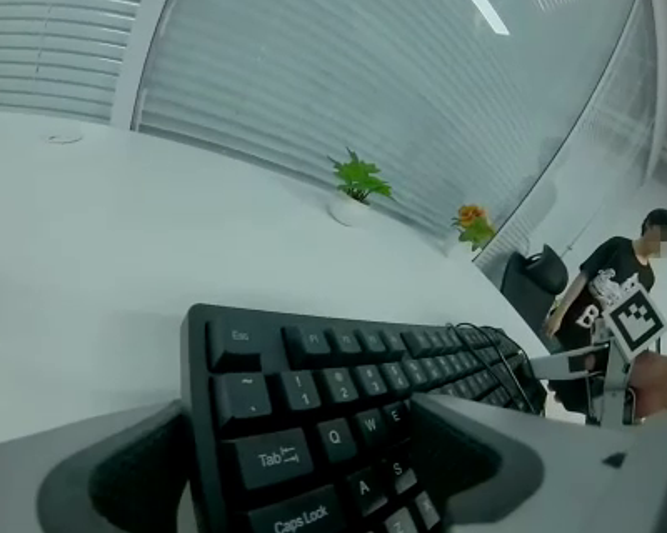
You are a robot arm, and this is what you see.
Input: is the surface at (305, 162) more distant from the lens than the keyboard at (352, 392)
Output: yes
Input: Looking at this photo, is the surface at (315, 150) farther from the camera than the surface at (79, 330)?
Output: yes
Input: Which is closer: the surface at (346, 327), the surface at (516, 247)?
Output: surface at (346, 327)
